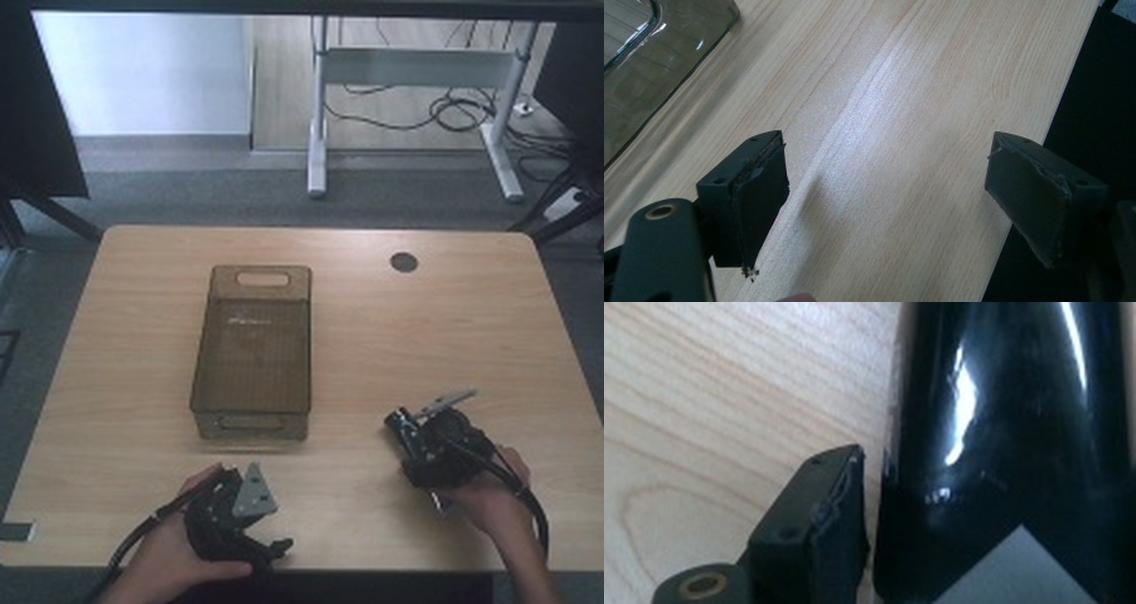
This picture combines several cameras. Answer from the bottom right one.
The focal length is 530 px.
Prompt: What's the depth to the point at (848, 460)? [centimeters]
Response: 8.8 cm.

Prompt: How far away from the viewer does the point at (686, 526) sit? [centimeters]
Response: 11.5 cm.

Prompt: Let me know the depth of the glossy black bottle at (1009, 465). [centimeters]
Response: 7.6 cm.

